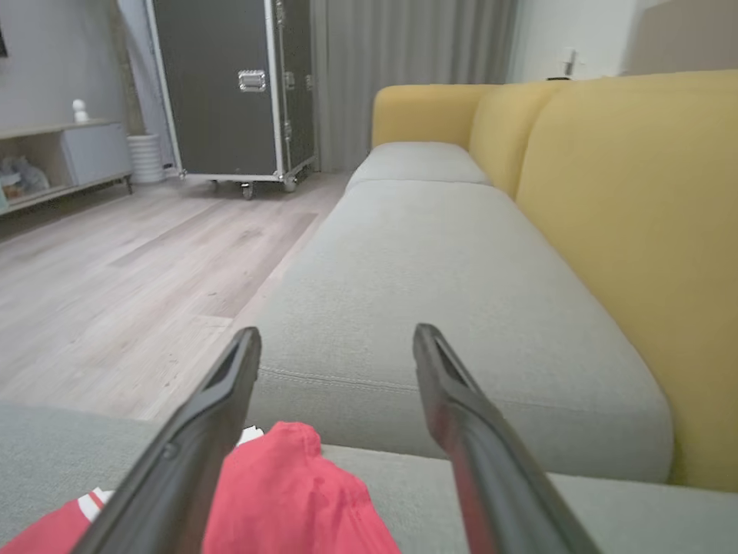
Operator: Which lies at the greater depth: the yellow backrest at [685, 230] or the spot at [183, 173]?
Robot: the spot at [183, 173]
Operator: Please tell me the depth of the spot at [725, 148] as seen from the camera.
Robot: approximately 49 centimetres
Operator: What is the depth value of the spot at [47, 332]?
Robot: approximately 105 centimetres
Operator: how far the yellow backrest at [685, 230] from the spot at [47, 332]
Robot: approximately 150 centimetres
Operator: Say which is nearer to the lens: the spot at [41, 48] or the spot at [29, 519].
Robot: the spot at [29, 519]
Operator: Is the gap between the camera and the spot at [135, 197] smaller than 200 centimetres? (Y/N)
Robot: N
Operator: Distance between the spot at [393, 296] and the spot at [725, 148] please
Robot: approximately 44 centimetres
